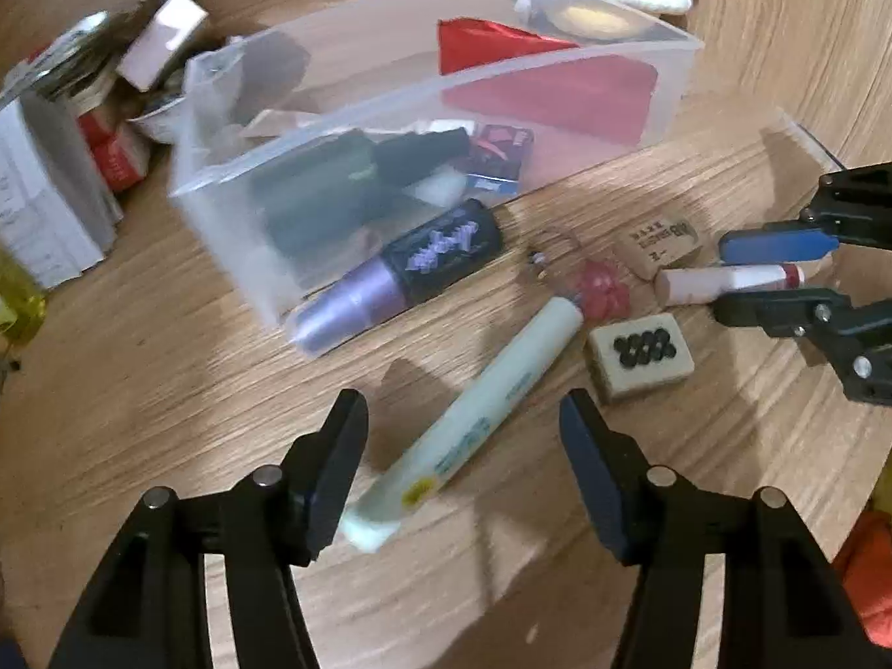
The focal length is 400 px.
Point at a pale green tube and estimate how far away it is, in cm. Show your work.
Location: (464, 423)
Edge pixels: (447, 408), (484, 444)
Span in the image = √((484 - 447)² + (444 - 408)²) = 52 px
True span ≈ 1.6 cm
Distance from the camera = focal length × true span / span in the image = 400 × 1.6 / 52 = 12.3 cm
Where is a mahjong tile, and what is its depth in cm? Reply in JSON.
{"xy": [641, 358], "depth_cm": 12.5}
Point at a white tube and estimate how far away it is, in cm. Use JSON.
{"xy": [713, 284], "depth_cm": 14.4}
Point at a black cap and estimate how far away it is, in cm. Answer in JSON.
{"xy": [412, 273], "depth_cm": 14.1}
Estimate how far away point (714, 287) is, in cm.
14.4
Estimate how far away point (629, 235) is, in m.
0.171
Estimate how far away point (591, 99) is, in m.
0.161
